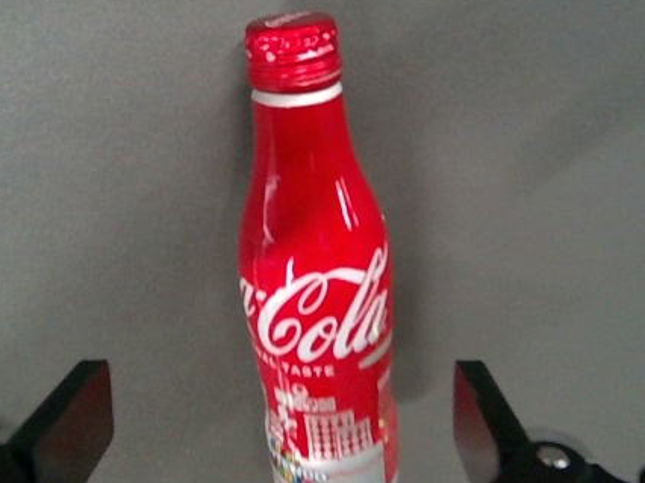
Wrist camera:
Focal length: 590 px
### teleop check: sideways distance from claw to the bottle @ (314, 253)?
right: 1.0 centimeters

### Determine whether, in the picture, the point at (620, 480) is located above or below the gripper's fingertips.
below

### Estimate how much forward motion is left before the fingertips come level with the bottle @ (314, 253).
1.3 centimeters

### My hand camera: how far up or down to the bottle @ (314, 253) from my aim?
up: 2.9 centimeters

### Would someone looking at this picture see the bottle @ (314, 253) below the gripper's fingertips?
no

